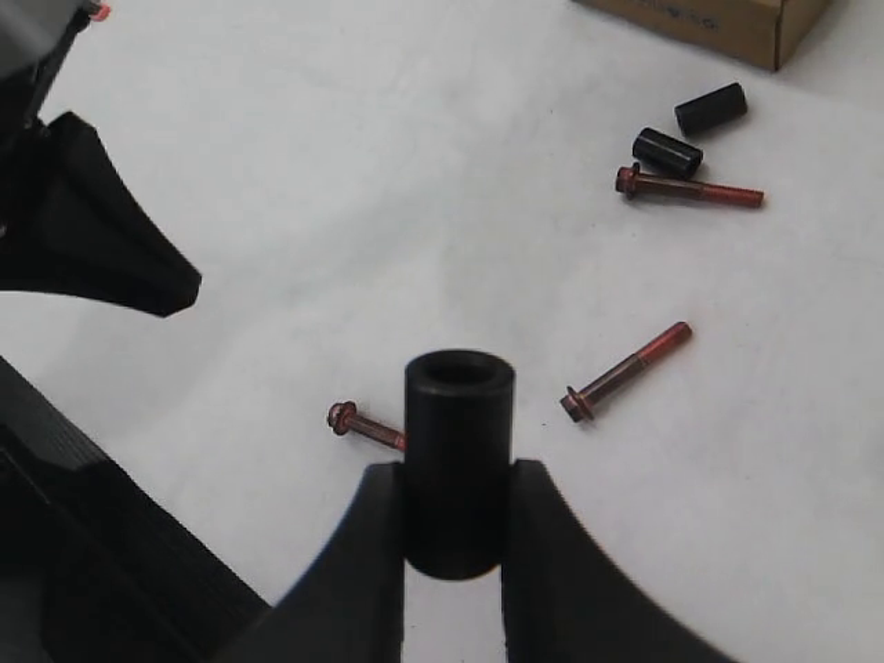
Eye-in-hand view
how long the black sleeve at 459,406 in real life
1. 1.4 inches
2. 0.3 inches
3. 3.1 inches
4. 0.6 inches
1.

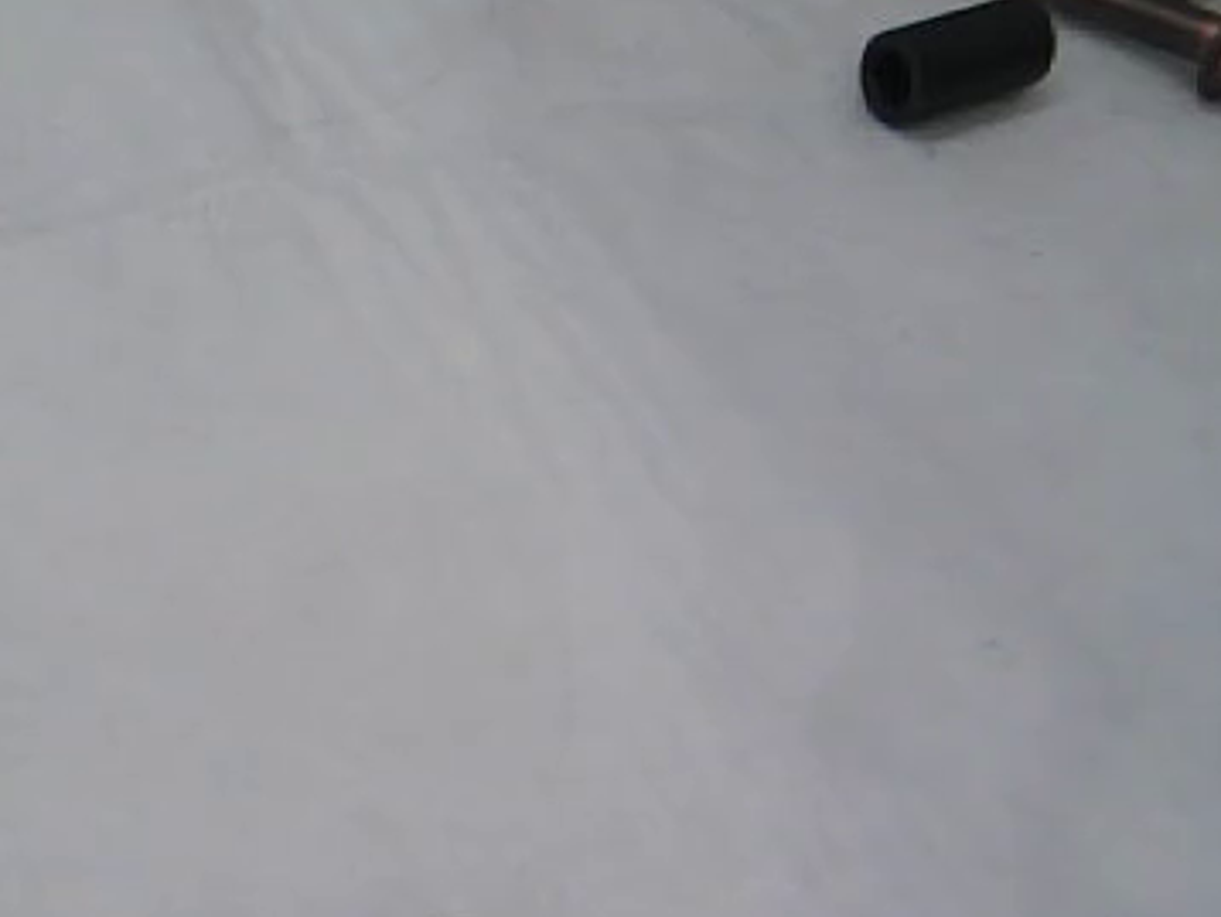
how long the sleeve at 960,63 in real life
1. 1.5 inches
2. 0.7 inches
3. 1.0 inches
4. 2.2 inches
1.

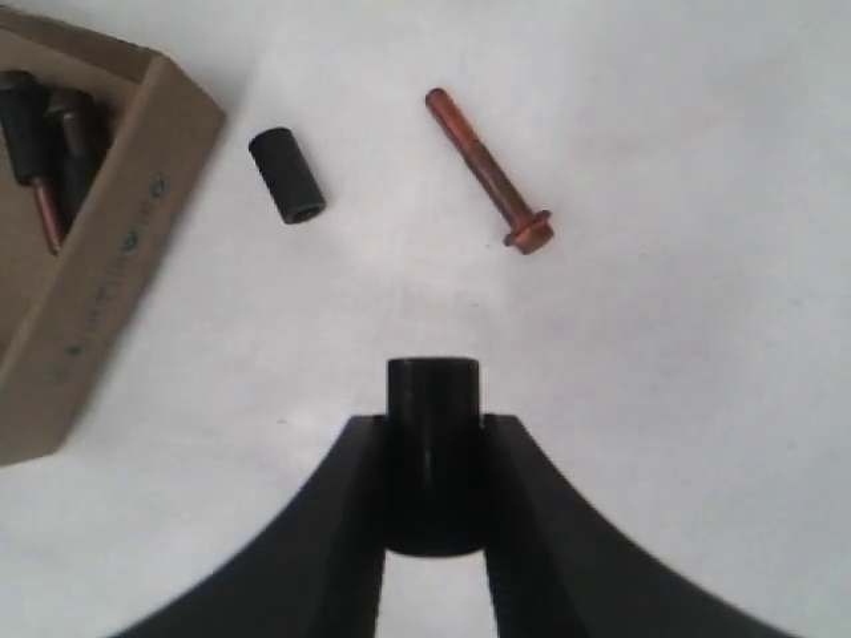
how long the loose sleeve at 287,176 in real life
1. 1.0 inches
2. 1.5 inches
2.

